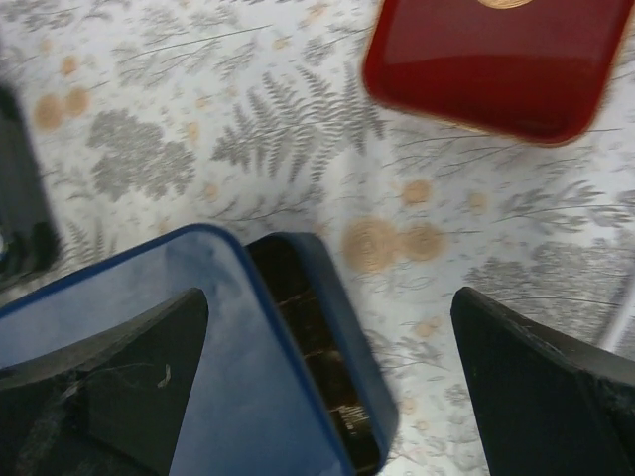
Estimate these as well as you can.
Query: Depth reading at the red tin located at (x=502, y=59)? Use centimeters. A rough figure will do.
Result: 31 cm
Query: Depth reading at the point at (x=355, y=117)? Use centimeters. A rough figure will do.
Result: 35 cm
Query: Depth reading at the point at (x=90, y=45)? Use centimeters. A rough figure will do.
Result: 43 cm
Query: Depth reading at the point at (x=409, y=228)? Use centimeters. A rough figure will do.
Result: 33 cm
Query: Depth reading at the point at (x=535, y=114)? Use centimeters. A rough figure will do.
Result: 30 cm
